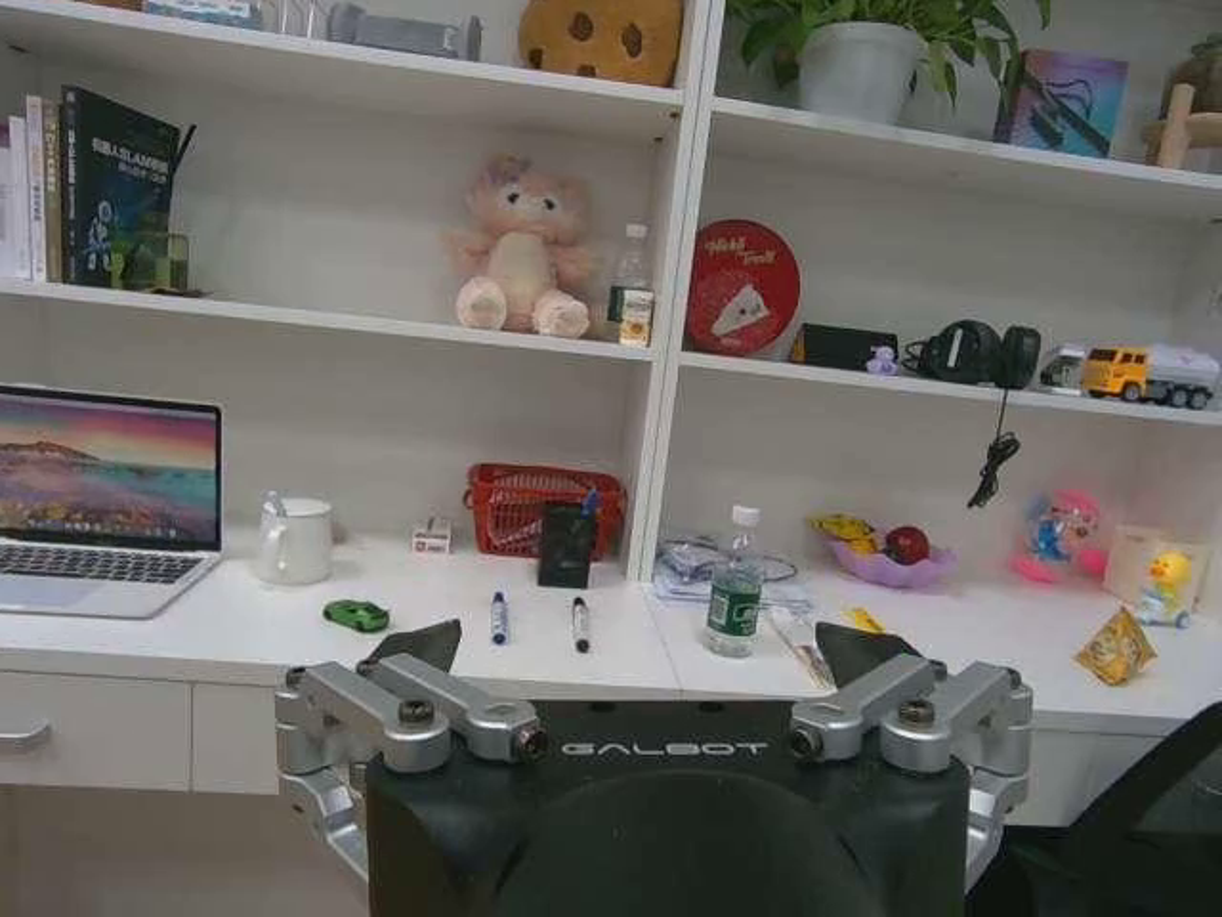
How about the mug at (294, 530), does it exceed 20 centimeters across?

no

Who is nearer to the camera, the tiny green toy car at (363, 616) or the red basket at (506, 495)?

the tiny green toy car

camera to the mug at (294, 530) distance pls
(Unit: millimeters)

about 942 millimeters

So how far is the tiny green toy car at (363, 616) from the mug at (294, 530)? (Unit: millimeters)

about 178 millimeters

